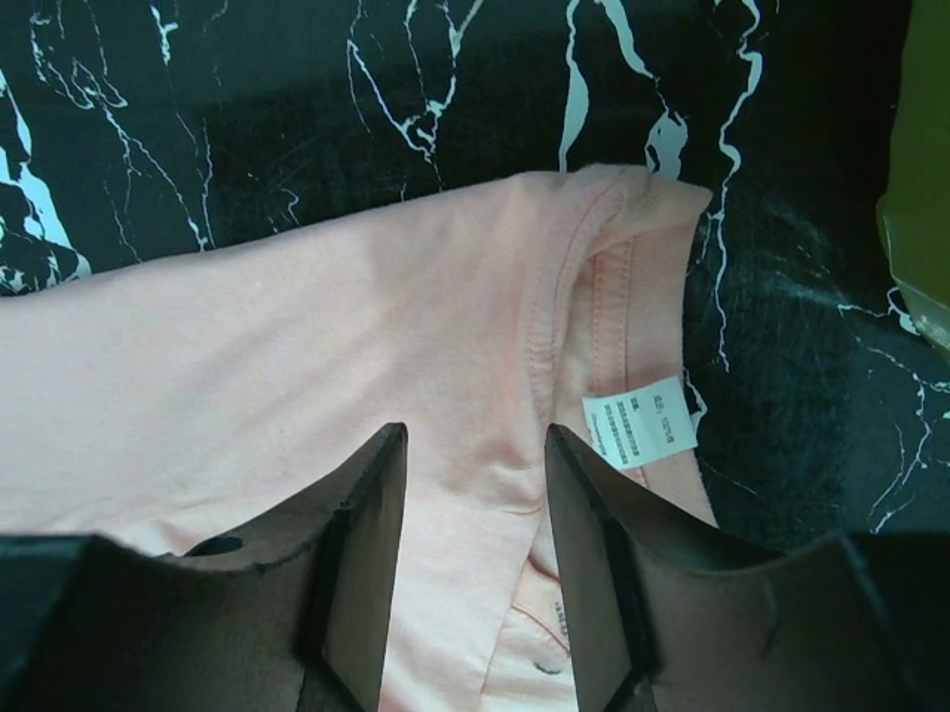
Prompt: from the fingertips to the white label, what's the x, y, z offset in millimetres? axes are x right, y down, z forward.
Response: (52, 1, 33)

